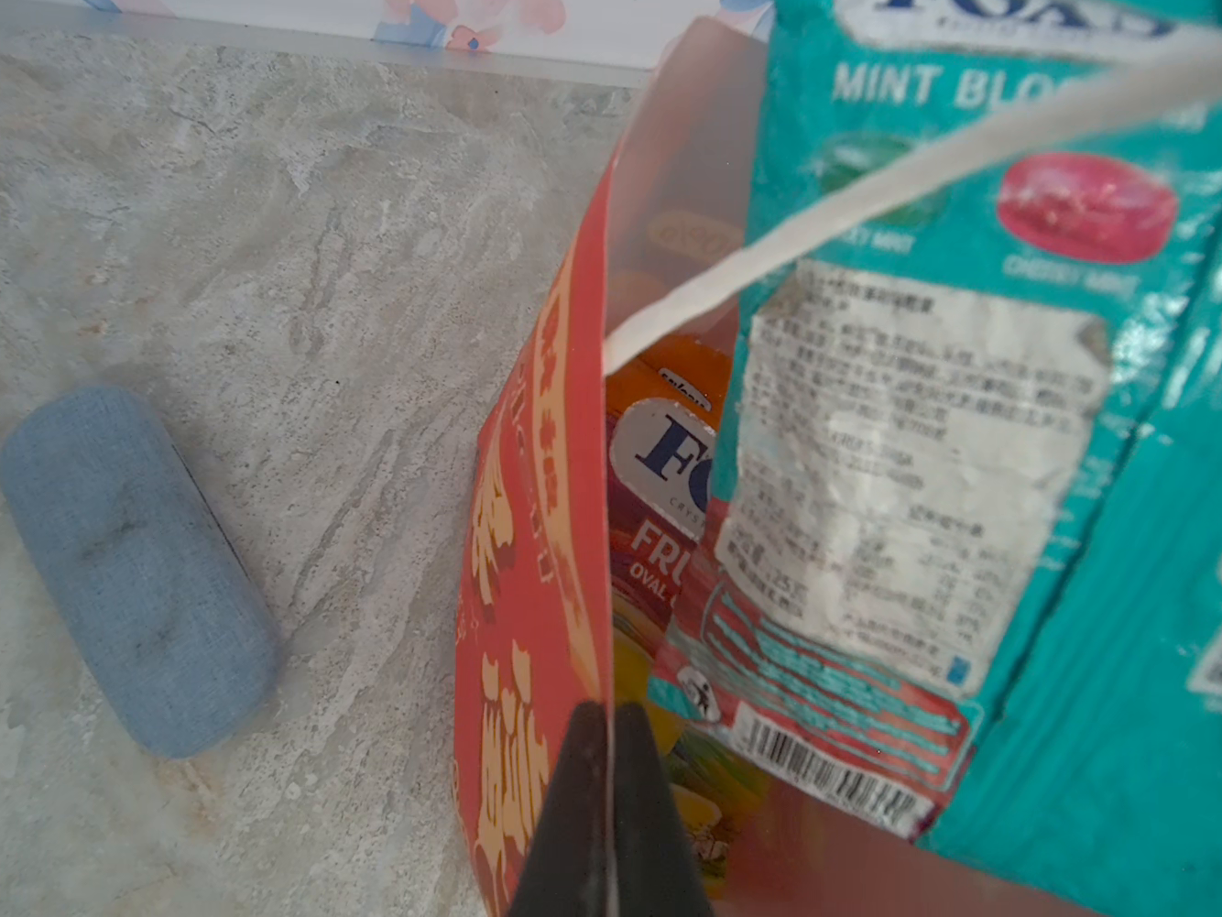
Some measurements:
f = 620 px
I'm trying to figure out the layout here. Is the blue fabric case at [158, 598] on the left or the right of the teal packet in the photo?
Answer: left
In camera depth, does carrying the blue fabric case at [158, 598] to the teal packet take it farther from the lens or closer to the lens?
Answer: closer
